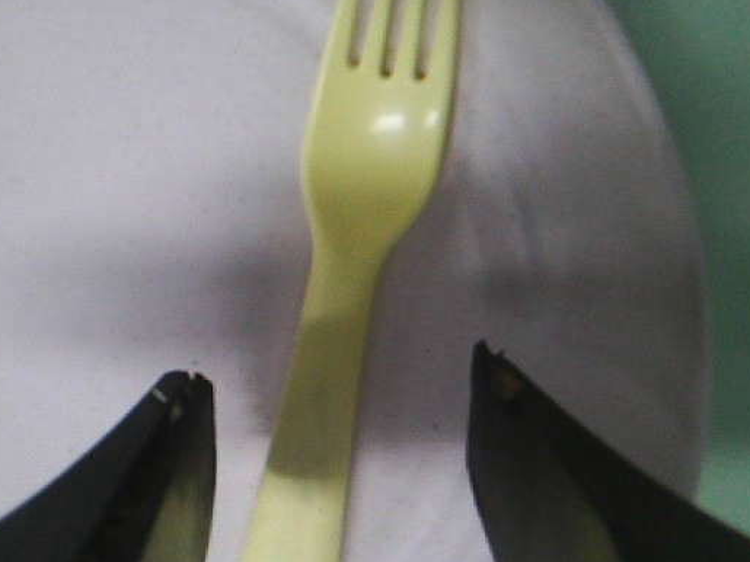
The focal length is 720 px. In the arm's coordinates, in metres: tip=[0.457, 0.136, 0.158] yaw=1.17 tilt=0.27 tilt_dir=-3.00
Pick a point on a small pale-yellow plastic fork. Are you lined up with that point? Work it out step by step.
Small pale-yellow plastic fork: pixel (380, 115)
Going straight down, the gripper lands at: (355, 378)
Gap right in the picture ≈ 0.006 m
Gap up in the picture ≈ 0.049 m
Picture right, in the arm's axes = (cos(yaw), sin(yaw)) = (cos(1.17), sin(1.17)) = (0.390, 0.921)
Picture up, in the arm's axes = (-sin(yaw), cos(yaw)) = (-0.921, 0.390)
Move = gap right × picture right + gap up × picture up = 0.006 × (0.390, 0.921) + 0.049 × (-0.921, 0.390) = (-0.043, 0.025) m
New position = tip + move = (0.457, 0.136) + (-0.043, 0.025) = (0.414, 0.161) m
Length of the move = √((-0.043)² + 0.025²) = 0.050 m
Lined up (within 0.02 m)? 0.050 ≥ 0.02, so no
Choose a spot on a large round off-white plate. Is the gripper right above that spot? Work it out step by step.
Large round off-white plate: pixel (92, 64)
Going straight down, the gripper lands at: (355, 378)
Gap right in the picture ≈ -0.050 m
Gap up in the picture ≈ 0.060 m
Picture right, in the arm's axes = (cos(yaw), sin(yaw)) = (cos(1.17), sin(1.17)) = (0.390, 0.921)
Picture up, in the arm's axes = (-sin(yaw), cos(yaw)) = (-0.921, 0.390)
Move = gap right × picture right + gap up × picture up = -0.050 × (0.390, 0.921) + 0.060 × (-0.921, 0.390) = (-0.075, -0.023) m
New position = tip + move = (0.457, 0.136) + (-0.075, -0.023) = (0.382, 0.113) m
Length of the move = √((-0.075)² + (-0.023)²) = 0.078 m
Lined up (within 0.02 m)? 0.078 ≥ 0.02, so no
